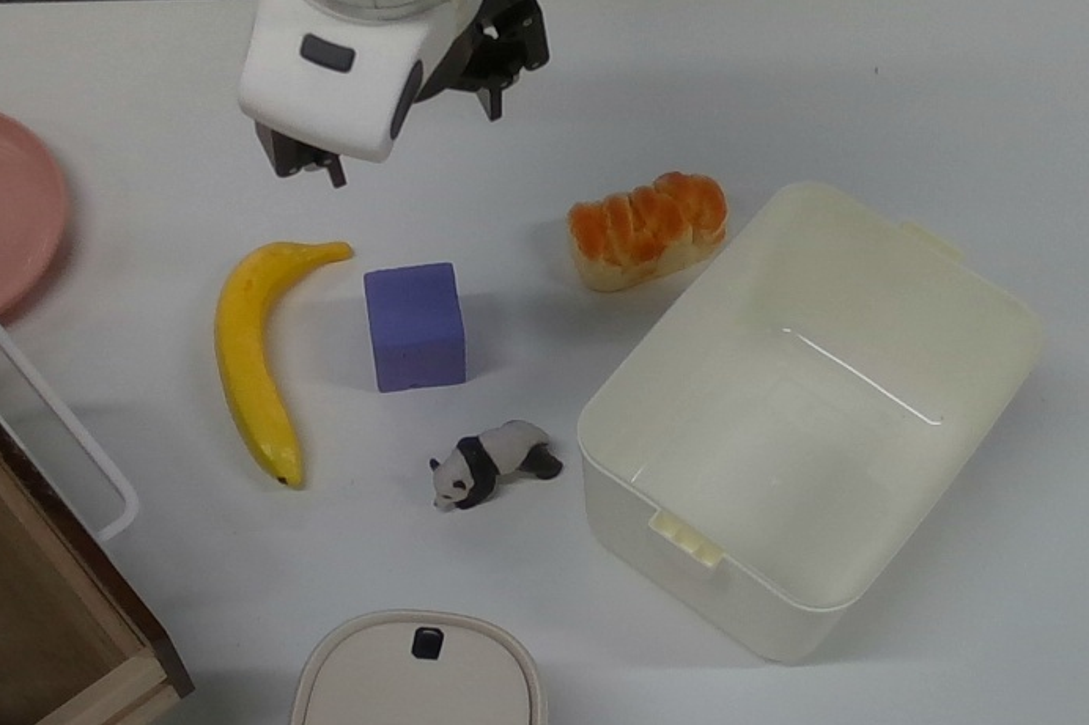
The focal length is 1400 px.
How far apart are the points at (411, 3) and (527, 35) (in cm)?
15.4
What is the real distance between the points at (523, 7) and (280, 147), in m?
0.134
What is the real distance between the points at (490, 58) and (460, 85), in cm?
3.5
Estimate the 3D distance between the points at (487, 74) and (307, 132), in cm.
16.5
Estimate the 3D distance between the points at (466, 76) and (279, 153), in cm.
9.9
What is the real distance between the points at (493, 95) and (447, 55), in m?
0.124
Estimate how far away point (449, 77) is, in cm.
63.7
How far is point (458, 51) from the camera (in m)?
0.624
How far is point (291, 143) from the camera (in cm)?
68.0
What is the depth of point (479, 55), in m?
0.706
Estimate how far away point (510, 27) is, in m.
0.682
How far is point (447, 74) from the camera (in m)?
0.635
